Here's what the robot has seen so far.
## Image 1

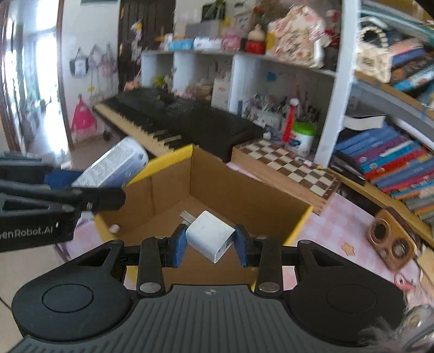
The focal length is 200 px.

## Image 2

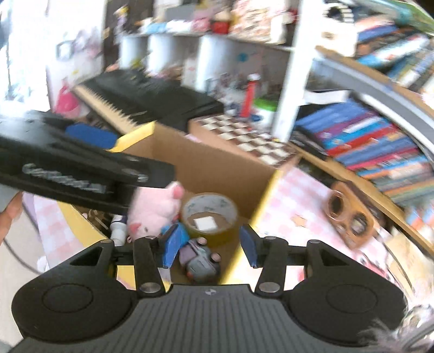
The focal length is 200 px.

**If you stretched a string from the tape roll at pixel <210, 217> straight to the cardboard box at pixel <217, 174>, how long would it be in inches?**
2.9 in.

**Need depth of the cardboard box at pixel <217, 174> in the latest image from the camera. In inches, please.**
13.2 in.

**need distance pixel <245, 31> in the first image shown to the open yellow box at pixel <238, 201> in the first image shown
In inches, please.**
25.5 in.

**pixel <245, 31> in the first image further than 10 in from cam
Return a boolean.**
True

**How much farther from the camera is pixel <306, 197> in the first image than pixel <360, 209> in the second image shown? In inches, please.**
5.0 in.

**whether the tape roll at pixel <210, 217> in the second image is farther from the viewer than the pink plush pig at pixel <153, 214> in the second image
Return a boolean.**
True

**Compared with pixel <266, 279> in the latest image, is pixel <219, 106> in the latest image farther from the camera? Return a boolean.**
True

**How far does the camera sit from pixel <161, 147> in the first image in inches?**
23.1 in.

